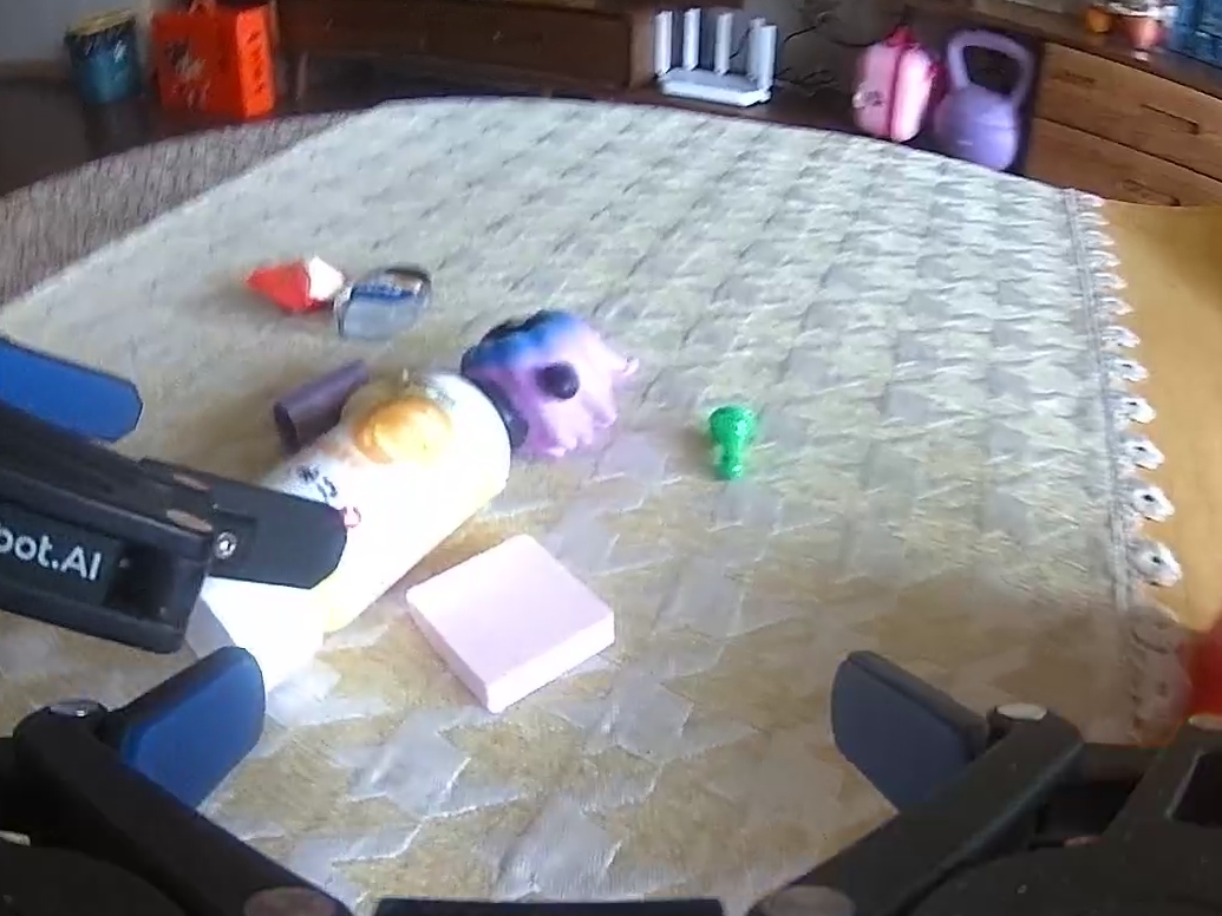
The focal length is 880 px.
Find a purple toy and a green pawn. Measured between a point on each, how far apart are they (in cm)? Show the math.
Purple toy: at (547, 368), depth ~ 26.7 cm
Green pawn: at (731, 427), depth ~ 29.5 cm
Offset across the image ~ 6.4 cm
Depth offset = 29.5 - 26.7 = 2.8 cm
Straight-line distance = sqrt(offset across the image**2 + depth offset**2) = sqrt(6.4**2 + 2.8**2) = 7.0 cm
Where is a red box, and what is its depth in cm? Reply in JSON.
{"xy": [213, 54], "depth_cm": 219.1}
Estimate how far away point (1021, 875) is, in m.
0.055
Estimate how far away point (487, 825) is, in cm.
19.2
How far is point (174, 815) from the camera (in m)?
0.066
